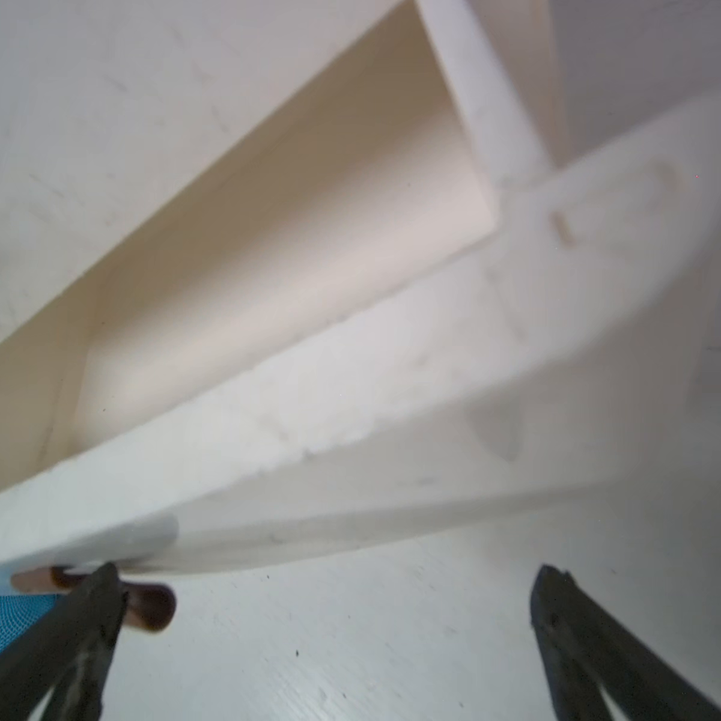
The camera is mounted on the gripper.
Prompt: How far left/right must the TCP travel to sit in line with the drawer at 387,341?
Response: 0.7 centimetres to the right

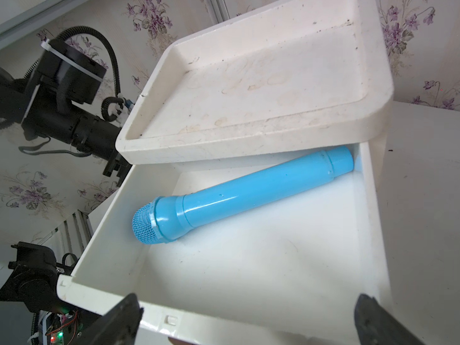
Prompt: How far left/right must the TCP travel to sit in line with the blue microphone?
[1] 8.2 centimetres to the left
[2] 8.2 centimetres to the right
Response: [1] 8.2 centimetres to the left

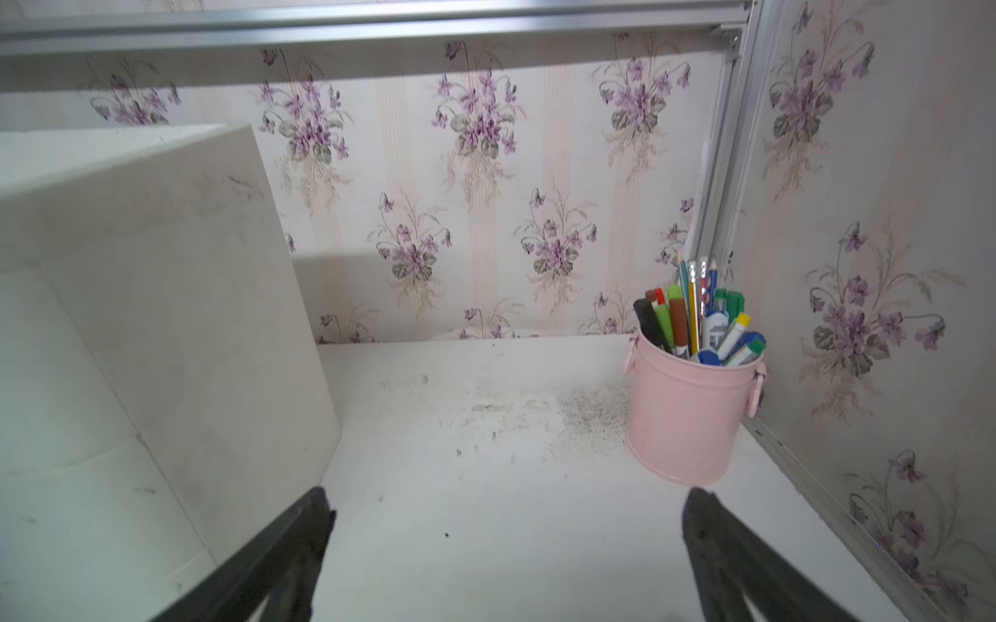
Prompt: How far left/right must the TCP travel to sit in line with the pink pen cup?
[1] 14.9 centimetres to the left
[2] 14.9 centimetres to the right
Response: [2] 14.9 centimetres to the right

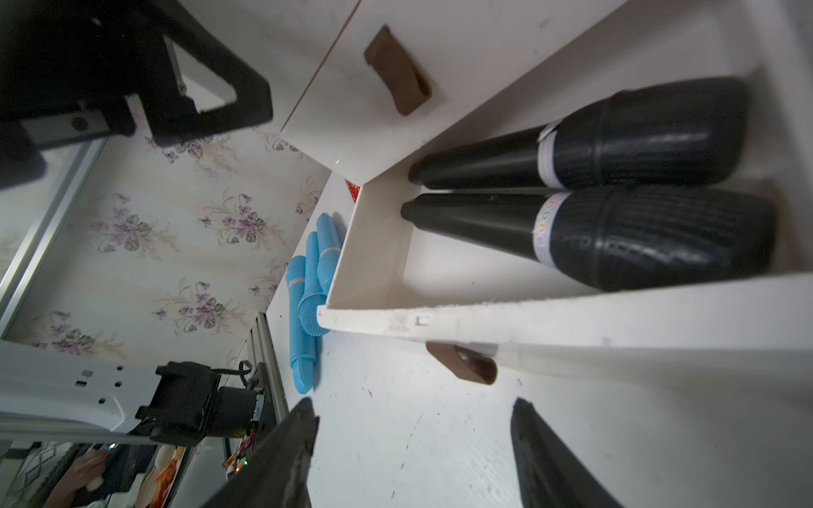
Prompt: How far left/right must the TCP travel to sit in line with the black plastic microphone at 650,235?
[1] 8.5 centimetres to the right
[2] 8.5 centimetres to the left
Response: [1] 8.5 centimetres to the right

